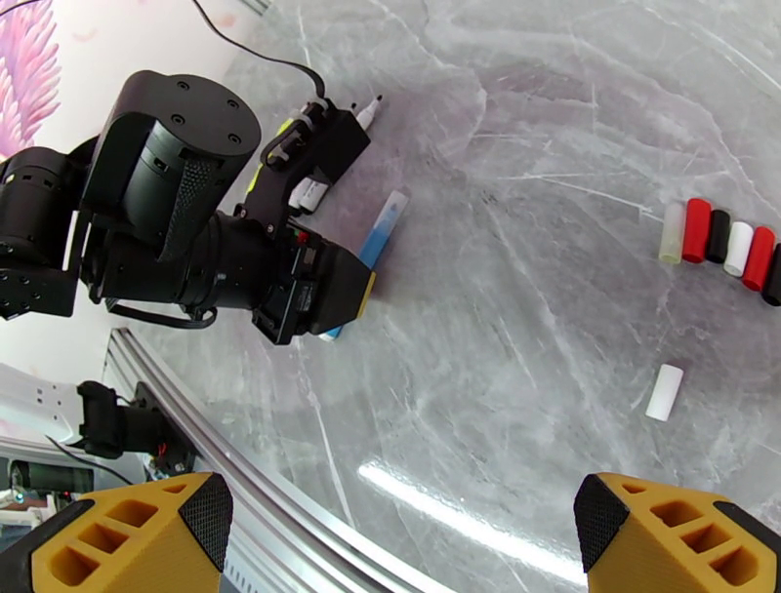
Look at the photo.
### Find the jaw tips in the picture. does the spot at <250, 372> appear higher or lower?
higher

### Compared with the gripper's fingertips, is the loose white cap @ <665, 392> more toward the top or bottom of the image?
top

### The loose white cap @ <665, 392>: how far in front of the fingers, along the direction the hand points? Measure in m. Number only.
0.090

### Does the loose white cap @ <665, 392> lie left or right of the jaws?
right

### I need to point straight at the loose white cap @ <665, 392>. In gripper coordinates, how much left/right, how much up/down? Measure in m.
right: 0.149 and down: 0.052

